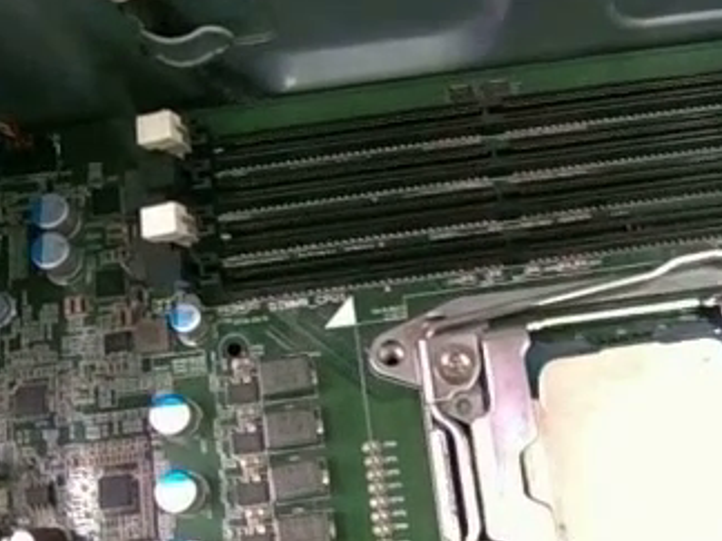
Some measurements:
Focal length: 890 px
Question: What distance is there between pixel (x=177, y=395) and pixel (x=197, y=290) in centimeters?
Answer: 2.1 centimetres

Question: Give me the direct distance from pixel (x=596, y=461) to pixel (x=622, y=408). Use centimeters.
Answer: 1.2 centimetres

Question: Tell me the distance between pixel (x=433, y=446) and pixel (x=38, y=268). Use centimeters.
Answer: 9.2 centimetres

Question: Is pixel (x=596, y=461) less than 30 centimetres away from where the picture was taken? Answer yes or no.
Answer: yes

